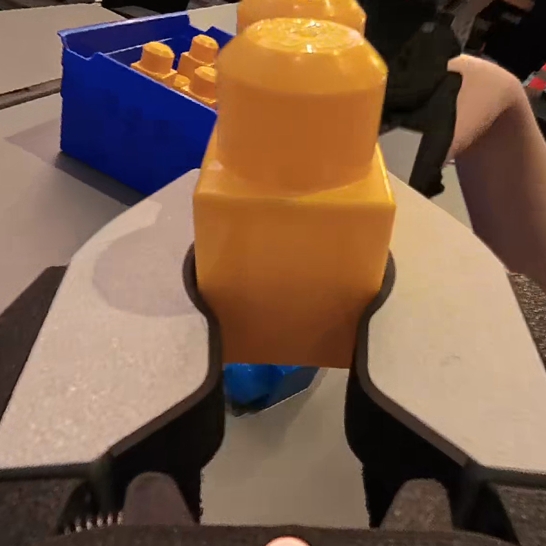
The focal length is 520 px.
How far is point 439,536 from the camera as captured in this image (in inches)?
2.19

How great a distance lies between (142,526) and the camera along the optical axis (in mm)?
61

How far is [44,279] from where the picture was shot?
92mm

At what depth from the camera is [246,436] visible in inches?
11.88

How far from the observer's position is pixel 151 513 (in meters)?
0.061

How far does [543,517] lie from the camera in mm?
61

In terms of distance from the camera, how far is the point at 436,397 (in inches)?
2.88

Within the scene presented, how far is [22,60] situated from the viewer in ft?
1.775

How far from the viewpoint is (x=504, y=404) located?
0.072 metres
